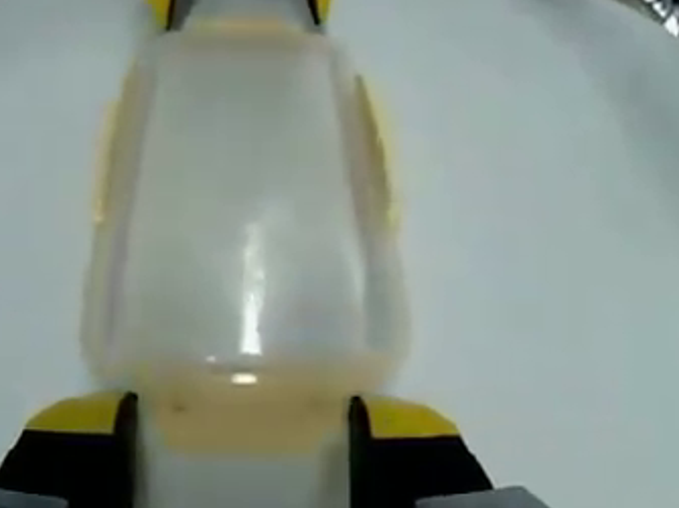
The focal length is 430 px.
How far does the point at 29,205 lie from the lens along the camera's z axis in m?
0.138

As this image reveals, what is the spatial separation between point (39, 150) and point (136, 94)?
2.04 inches

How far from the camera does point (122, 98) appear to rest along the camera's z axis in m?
0.166

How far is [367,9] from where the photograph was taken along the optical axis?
242 millimetres

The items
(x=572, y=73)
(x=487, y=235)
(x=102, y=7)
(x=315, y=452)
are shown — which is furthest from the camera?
(x=572, y=73)

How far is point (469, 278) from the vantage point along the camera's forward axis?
0.168 m

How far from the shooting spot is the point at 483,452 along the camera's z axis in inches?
5.48

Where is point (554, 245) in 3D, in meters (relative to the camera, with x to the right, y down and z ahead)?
(0.103, -0.001, 0.187)

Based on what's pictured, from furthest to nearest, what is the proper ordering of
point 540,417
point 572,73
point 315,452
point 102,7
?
point 572,73 > point 102,7 > point 540,417 > point 315,452

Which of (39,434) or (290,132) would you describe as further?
(290,132)

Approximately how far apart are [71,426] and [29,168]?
0.124m

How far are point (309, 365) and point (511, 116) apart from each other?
178mm

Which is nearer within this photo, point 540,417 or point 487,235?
point 540,417

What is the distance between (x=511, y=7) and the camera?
29.5cm

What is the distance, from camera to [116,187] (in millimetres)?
144

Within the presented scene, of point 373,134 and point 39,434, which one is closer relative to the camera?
point 39,434

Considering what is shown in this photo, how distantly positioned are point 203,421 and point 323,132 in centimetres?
12.4

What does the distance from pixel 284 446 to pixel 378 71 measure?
7.17 inches

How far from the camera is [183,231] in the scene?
5.61 inches

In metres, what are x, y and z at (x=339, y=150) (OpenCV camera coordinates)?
(0.001, -0.043, 0.176)

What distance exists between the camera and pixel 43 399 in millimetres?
112

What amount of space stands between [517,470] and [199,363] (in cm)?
12.3

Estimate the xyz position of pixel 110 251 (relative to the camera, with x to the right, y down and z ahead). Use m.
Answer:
(-0.079, 0.000, 0.134)
